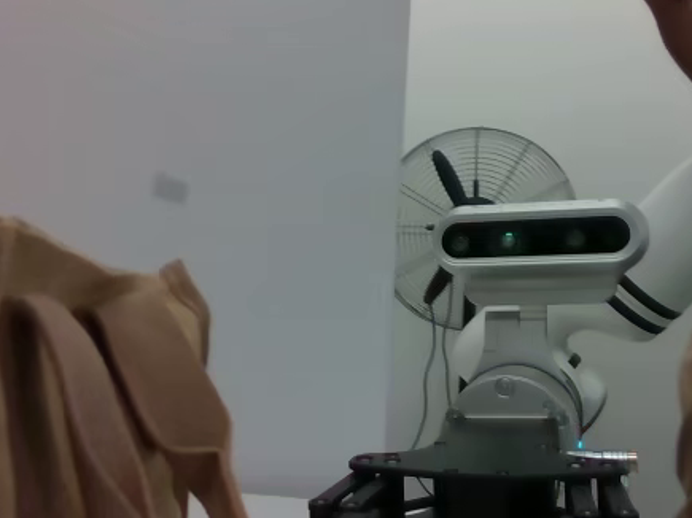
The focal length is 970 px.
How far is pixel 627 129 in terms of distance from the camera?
2.474 meters

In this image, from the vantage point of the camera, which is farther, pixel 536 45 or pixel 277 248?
pixel 536 45

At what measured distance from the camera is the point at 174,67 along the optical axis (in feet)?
2.819

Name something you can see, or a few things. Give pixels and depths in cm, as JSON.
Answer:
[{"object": "fan", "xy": [450, 178], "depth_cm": 254.0}]

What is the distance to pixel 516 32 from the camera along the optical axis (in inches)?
97.63

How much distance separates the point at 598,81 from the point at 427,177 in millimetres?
511

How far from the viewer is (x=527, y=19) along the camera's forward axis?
8.125 feet

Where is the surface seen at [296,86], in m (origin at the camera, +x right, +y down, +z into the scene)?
(-0.043, -0.151, 0.851)

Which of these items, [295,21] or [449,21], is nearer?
[295,21]

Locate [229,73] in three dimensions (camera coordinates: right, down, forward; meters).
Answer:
(-0.102, -0.163, 0.855)

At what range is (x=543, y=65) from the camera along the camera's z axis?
8.134 feet

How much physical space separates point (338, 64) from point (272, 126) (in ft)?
0.257

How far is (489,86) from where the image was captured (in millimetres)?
2494

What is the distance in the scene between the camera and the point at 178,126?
2.819 feet

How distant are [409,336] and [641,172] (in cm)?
75.1

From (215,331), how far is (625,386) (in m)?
1.876

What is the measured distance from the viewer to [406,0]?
0.844 meters

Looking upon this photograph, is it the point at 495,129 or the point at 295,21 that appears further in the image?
the point at 495,129
